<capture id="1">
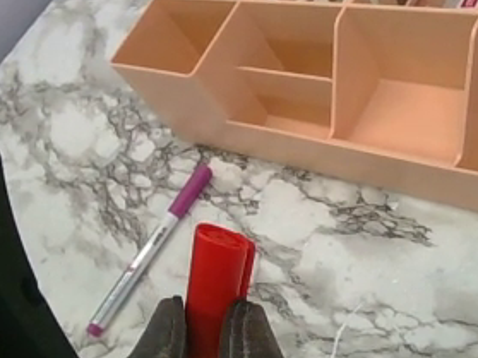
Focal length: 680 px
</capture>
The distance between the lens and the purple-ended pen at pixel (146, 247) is 47 cm.
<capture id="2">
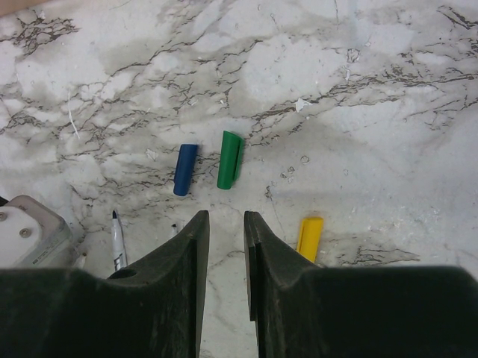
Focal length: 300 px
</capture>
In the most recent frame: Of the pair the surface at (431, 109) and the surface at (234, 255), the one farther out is the surface at (234, 255).
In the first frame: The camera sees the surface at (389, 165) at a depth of 38 cm.
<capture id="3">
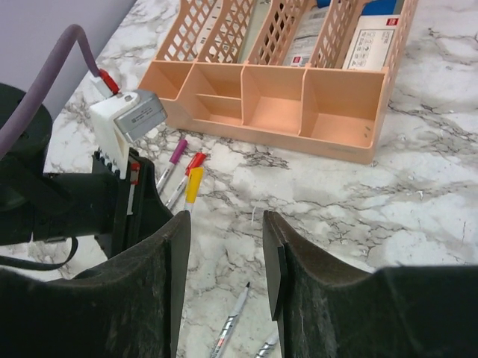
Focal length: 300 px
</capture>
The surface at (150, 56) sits 60 cm from the camera.
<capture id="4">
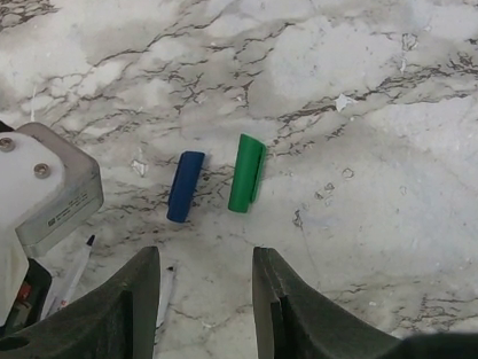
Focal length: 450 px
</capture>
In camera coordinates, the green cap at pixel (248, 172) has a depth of 24 cm.
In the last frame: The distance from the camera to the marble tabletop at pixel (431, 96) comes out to 23 cm.
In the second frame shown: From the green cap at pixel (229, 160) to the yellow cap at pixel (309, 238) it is 8 cm.
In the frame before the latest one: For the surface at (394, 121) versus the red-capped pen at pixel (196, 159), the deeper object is the red-capped pen at pixel (196, 159).
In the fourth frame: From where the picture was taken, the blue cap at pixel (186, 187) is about 25 cm away.
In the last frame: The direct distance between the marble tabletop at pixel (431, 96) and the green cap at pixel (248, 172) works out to 10 cm.
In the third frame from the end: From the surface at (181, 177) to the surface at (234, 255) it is 8 cm.
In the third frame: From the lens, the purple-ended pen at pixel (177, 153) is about 46 cm away.
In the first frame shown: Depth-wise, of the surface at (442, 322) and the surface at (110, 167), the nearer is the surface at (442, 322).
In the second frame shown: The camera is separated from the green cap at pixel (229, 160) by 21 cm.
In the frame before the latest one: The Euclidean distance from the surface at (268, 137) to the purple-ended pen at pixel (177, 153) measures 15 cm.
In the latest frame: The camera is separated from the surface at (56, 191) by 16 cm.
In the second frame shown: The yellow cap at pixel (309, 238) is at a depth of 20 cm.
